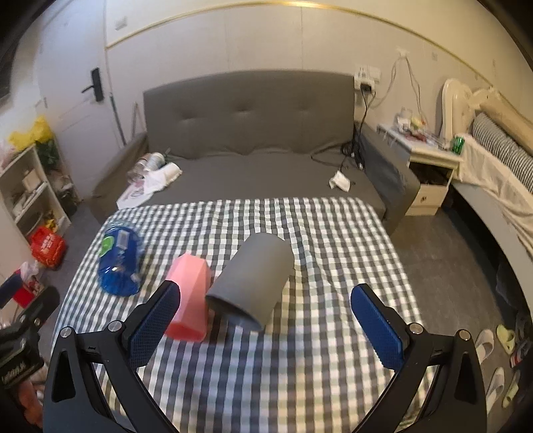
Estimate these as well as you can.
the grey cup at (255, 278) est. width (inches):
2.7
the grey cup at (255, 278) depth value (inches):
7.8
the pink cup at (188, 296) distance from viewpoint (inches):
7.8
spatial distance the pink cup at (188, 296) to the grey cup at (255, 278) (inches):
3.0
